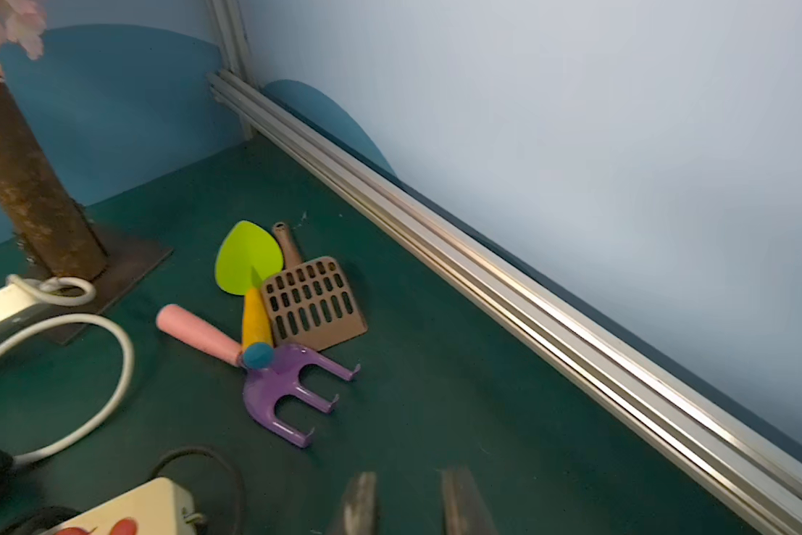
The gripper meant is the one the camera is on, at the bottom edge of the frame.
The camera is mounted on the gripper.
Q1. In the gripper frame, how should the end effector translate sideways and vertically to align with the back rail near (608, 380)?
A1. Right: 13.4 cm, then down: 13.7 cm.

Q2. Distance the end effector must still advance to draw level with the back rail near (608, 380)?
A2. 18.4 cm.

